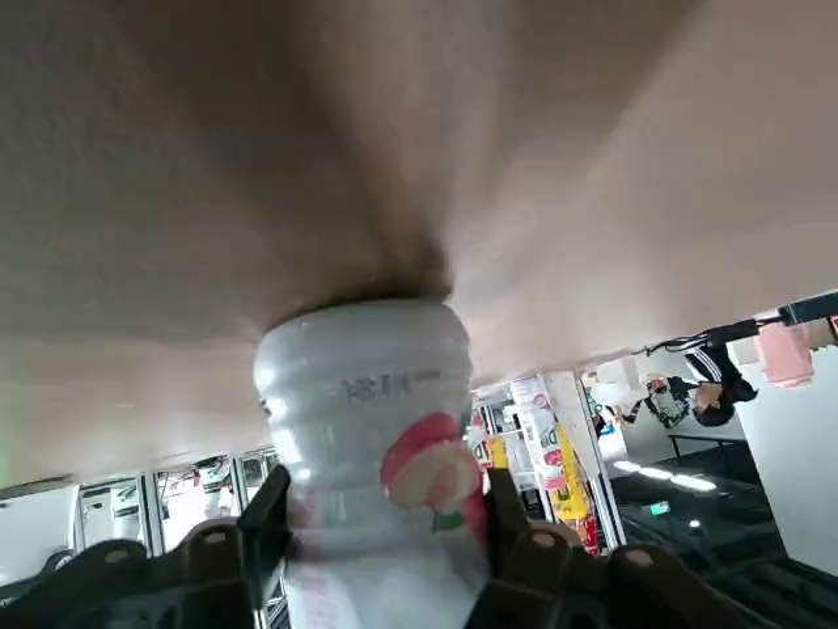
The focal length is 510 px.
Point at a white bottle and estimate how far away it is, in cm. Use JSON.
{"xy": [362, 383], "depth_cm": 11.3}
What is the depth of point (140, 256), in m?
0.076
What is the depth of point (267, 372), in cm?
12.1
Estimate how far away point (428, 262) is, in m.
0.112
